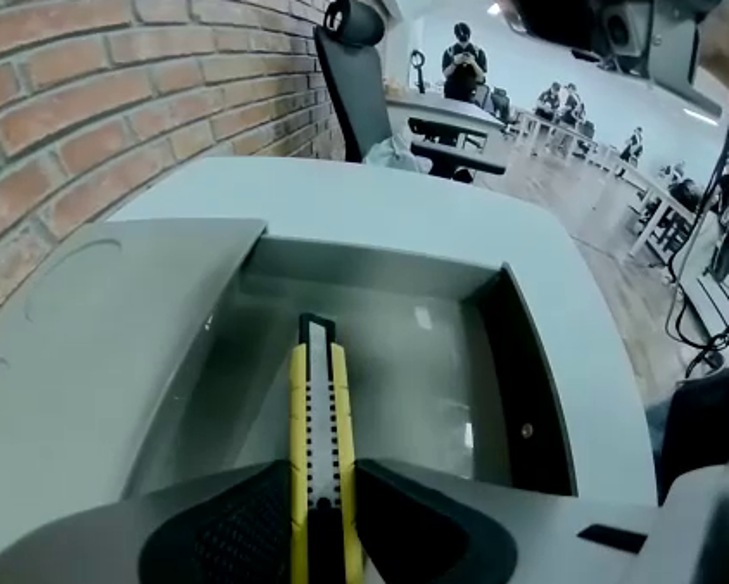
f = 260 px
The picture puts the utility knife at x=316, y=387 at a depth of 3.9 inches.
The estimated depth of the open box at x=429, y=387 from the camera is 5.4 inches.
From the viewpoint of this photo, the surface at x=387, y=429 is 4.6 inches away.
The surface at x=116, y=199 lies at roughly 10.1 inches from the camera.
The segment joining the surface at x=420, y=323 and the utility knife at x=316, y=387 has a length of 3.5 inches.
